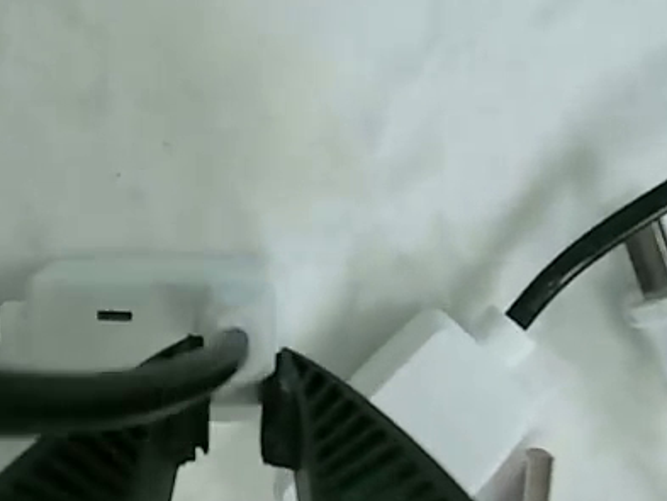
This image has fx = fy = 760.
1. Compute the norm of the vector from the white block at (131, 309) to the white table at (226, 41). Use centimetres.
About 5.4 centimetres
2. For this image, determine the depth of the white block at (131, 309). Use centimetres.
About 14.1 centimetres
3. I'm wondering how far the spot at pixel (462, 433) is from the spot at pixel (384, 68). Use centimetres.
About 6.9 centimetres
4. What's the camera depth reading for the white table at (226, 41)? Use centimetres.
About 14.6 centimetres
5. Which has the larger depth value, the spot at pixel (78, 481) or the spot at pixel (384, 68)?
The spot at pixel (384, 68)
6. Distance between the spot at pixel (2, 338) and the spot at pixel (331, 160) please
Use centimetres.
About 7.4 centimetres
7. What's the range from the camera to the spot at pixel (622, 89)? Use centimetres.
About 15.1 centimetres
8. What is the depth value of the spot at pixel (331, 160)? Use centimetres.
About 15.0 centimetres
